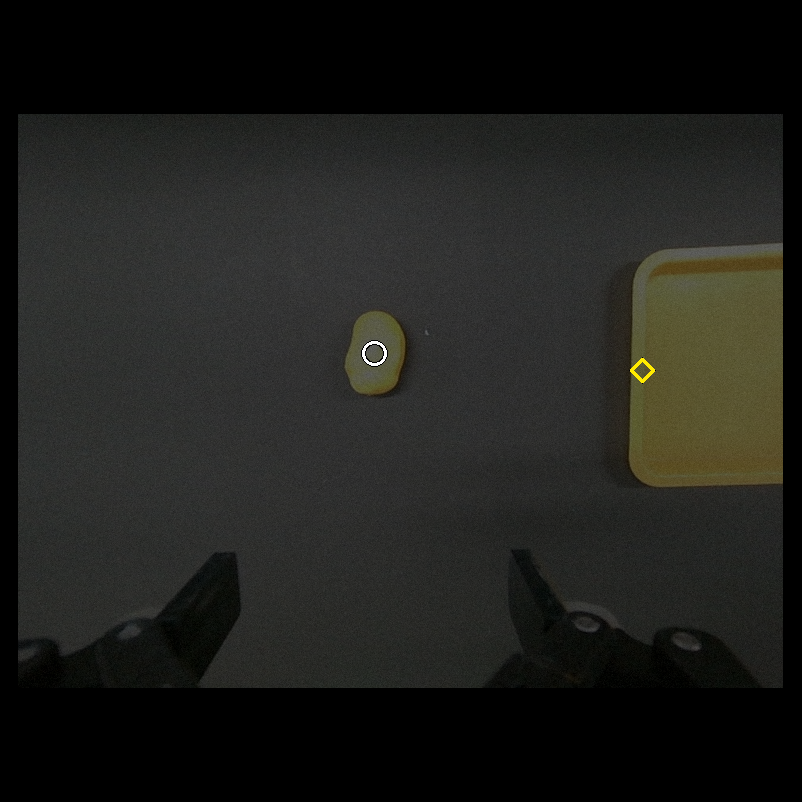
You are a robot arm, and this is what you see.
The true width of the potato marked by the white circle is 0.064 m.
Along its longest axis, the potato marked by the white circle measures 0.094 m.
